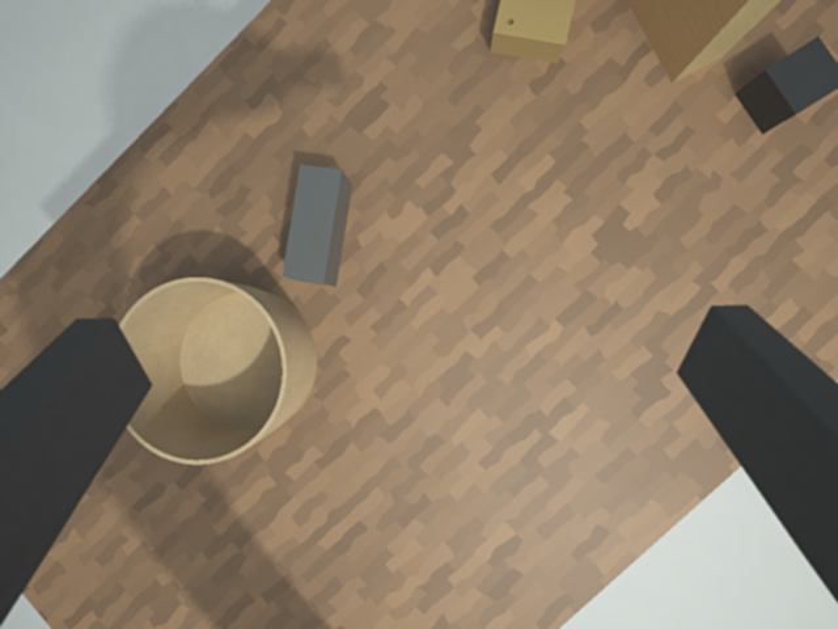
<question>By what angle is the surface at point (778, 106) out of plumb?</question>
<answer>approximately 0°</answer>
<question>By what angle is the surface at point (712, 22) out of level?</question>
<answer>approximately 90°</answer>
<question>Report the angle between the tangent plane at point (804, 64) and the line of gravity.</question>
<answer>approximately 90°</answer>
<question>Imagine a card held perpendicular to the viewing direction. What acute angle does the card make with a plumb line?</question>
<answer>approximately 86°</answer>
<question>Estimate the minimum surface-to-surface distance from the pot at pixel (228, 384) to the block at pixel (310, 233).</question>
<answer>approximately 2.3 centimeters</answer>
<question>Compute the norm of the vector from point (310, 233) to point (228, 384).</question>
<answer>approximately 18.9 centimeters</answer>
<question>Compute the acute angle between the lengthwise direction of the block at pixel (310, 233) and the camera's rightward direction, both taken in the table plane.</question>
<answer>approximately 81°</answer>
